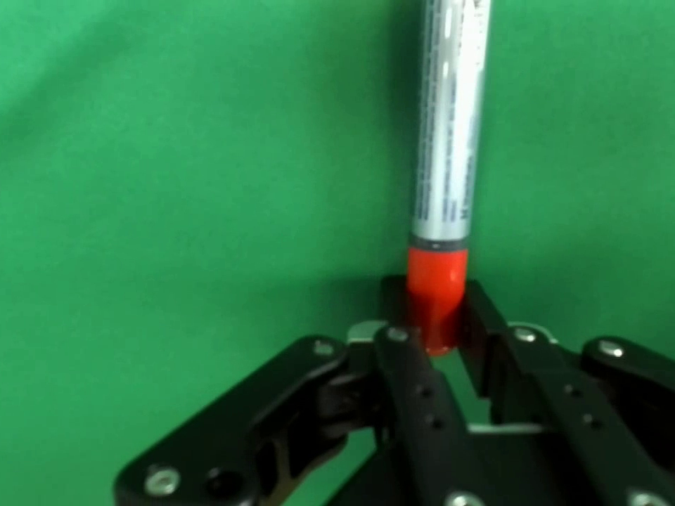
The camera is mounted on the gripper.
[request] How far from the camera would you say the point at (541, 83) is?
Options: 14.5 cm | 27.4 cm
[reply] 14.5 cm
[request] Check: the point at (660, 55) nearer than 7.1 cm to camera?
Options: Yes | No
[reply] No
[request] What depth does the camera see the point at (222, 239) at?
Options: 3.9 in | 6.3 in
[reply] 6.3 in
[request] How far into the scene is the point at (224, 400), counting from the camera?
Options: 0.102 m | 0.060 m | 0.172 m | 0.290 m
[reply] 0.102 m
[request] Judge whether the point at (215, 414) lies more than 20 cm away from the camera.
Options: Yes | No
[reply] No
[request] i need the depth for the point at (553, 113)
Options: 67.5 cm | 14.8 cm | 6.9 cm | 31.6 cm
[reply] 14.8 cm
